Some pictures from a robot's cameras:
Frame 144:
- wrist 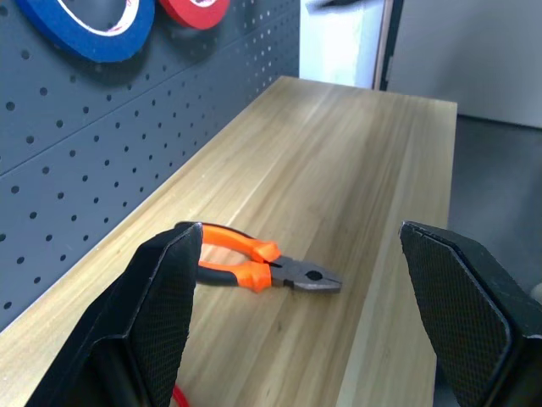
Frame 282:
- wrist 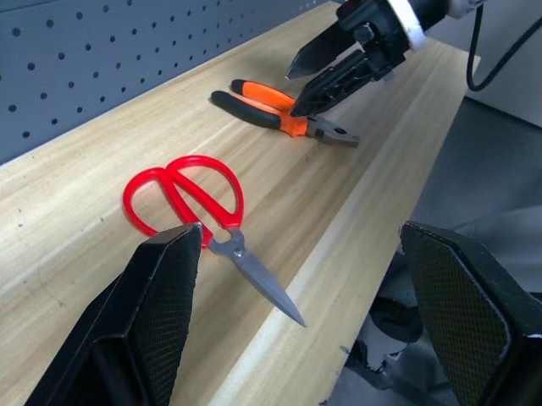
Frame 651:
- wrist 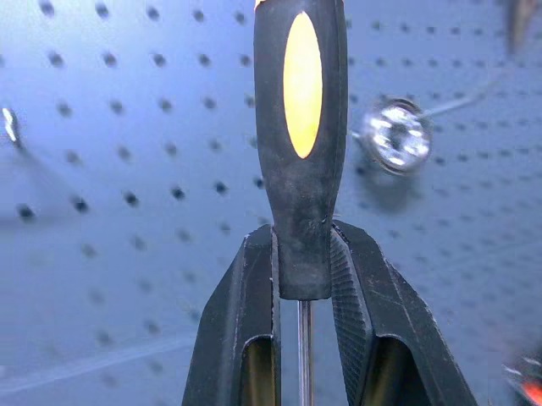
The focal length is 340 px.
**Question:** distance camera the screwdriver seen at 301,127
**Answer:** 8.4 centimetres

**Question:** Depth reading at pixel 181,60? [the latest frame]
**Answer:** 19.0 centimetres

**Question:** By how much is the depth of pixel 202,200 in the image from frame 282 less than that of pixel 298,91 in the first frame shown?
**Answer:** 29.0 centimetres

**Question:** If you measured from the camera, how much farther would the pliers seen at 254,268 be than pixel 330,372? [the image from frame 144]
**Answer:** 4.8 centimetres

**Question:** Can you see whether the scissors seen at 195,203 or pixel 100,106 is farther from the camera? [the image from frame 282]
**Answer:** pixel 100,106

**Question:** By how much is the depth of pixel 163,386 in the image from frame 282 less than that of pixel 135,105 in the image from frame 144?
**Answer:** 23.4 centimetres

